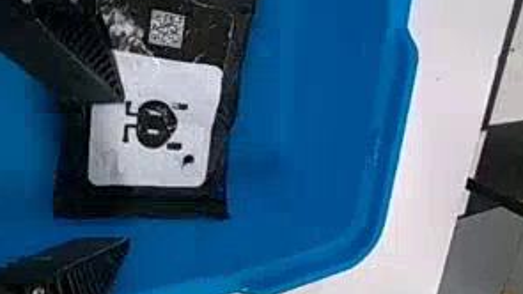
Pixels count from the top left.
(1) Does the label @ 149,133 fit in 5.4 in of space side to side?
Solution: yes
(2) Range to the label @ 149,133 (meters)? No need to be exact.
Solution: 0.19 m
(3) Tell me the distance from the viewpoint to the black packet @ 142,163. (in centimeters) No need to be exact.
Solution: 19 cm
